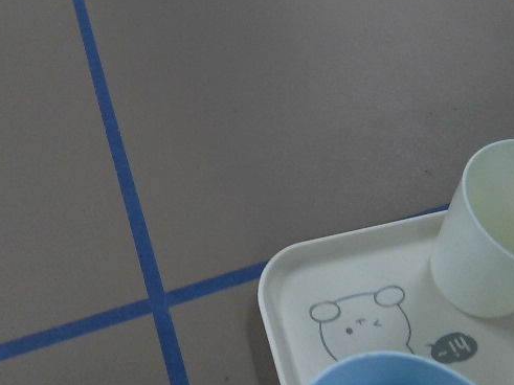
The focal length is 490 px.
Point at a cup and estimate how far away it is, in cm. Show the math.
Position in the image: (500, 197)
Opposite edges: (508, 140), (508, 313)
Span in the image = 313 - 140 = 173 px
True span ~ 9.4 cm
Depth = focal length * true span / span in the image = 490 * 9.4 / 173 = 26.6 cm
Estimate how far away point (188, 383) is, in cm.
26.6
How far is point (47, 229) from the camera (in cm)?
31.8
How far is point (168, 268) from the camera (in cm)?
30.4
